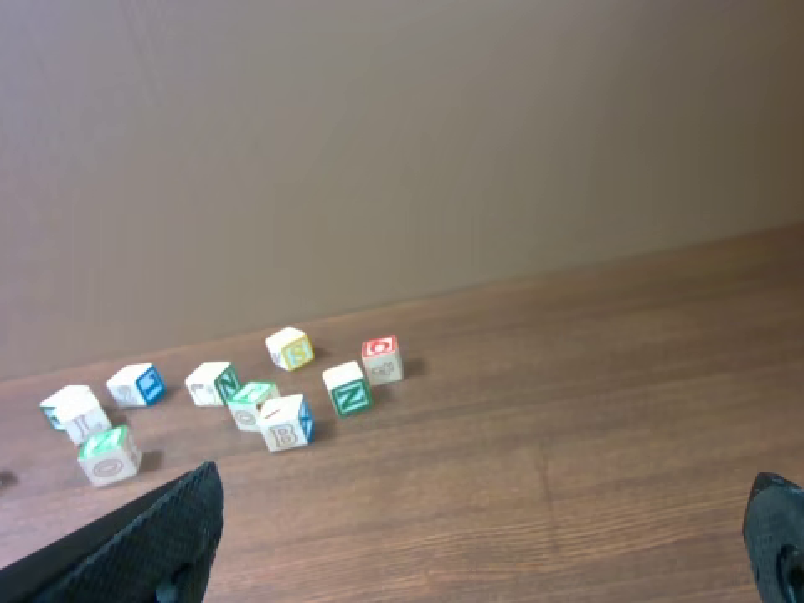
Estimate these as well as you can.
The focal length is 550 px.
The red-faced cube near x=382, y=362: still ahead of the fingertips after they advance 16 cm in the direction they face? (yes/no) yes
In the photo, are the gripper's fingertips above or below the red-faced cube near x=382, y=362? below
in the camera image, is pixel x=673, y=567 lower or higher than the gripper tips lower
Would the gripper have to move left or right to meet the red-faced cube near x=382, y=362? left
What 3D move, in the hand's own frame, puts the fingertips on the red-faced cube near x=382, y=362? 9.0 cm left, then 17.6 cm down, then 33.7 cm forward
